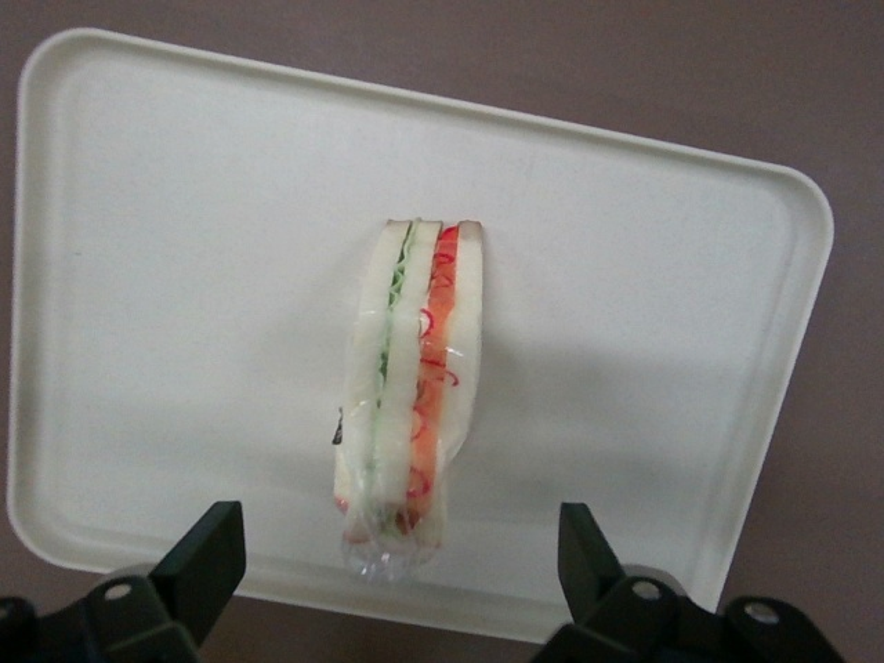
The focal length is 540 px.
- bigger one? the sandwich vs the tray
a: the tray
b: the sandwich
- a: the tray
- Any idea how wide the sandwich is?
a: 1.2 inches
b: 1.9 inches
- b: 1.9 inches
- Seen from the camera, which is farther off, the tray or the sandwich?
a: the sandwich
b: the tray
- b: the tray
- How wide does the tray measure?
a: 10.7 inches
b: 18.6 inches
c: 6.2 inches
d: 32.1 inches
- a: 10.7 inches
